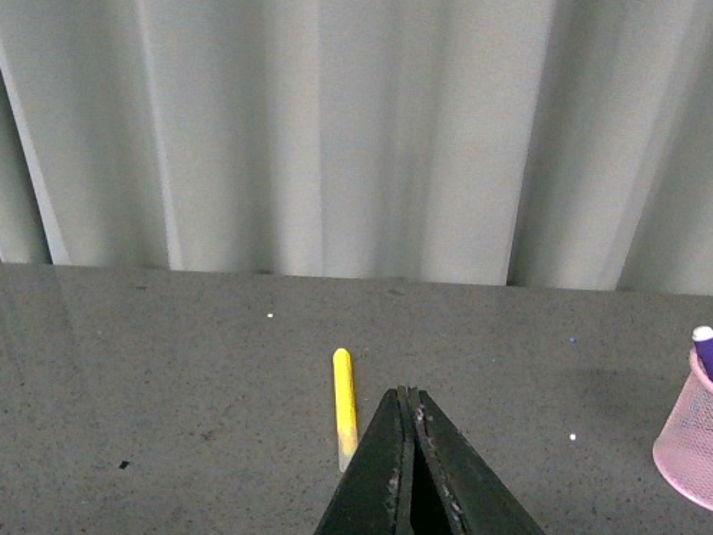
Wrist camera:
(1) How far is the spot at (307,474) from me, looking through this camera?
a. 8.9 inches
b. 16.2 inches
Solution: b.
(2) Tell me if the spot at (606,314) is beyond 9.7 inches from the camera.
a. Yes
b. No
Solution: a.
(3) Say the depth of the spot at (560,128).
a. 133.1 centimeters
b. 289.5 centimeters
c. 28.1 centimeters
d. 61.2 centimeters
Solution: d.
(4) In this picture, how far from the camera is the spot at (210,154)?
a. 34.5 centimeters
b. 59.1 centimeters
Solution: b.
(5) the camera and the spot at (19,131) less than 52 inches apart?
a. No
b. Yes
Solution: b.
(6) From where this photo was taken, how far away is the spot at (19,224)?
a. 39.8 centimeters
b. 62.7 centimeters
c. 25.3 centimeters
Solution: b.
